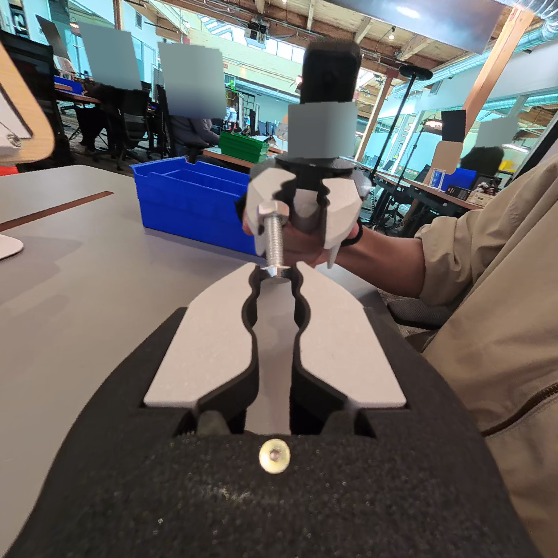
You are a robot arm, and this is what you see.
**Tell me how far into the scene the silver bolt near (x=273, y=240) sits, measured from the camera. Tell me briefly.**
The estimated depth of the silver bolt near (x=273, y=240) from the camera is 12.9 centimeters.

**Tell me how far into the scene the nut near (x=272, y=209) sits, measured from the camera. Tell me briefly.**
The estimated depth of the nut near (x=272, y=209) from the camera is 13.1 centimeters.

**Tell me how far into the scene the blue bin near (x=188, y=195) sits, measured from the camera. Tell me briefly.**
The estimated depth of the blue bin near (x=188, y=195) from the camera is 41.0 centimeters.

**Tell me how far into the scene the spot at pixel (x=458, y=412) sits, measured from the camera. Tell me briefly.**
The estimated depth of the spot at pixel (x=458, y=412) from the camera is 6.0 centimeters.

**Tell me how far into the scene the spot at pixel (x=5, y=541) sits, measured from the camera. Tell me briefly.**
The estimated depth of the spot at pixel (x=5, y=541) from the camera is 12.4 centimeters.

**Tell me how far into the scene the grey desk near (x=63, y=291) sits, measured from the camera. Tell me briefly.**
The estimated depth of the grey desk near (x=63, y=291) from the camera is 27.4 centimeters.

